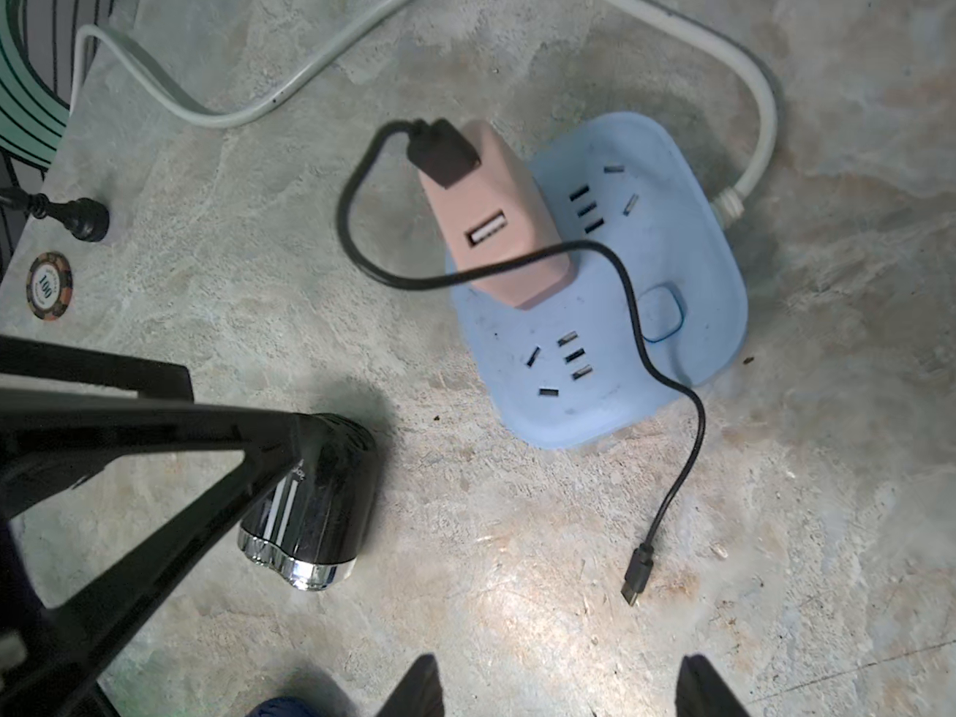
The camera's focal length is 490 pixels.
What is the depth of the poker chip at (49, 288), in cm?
30.3
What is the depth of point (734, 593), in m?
0.185
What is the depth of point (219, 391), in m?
0.269
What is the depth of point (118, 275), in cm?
30.0
